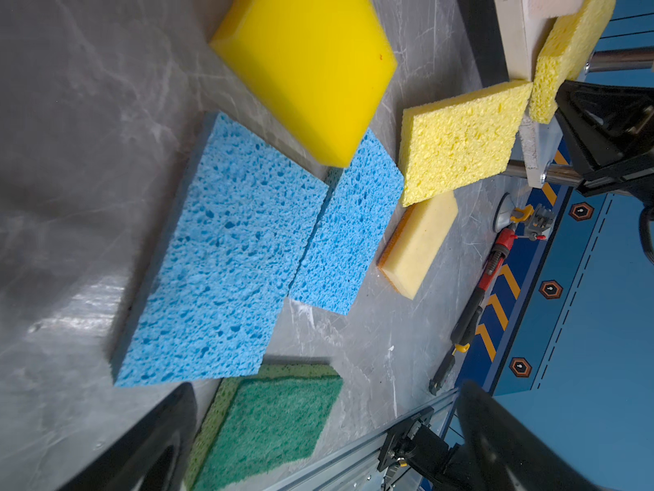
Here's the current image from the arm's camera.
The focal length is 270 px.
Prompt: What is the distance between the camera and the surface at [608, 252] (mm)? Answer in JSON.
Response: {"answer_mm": 638}

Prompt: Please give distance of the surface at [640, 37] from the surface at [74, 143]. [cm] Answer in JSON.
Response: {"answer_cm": 84}

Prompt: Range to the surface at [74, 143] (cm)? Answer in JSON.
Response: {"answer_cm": 10}

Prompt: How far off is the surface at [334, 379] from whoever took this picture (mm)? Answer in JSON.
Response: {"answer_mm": 242}

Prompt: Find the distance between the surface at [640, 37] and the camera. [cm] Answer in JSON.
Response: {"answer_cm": 50}

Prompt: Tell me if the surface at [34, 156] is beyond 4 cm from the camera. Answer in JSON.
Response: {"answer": true}

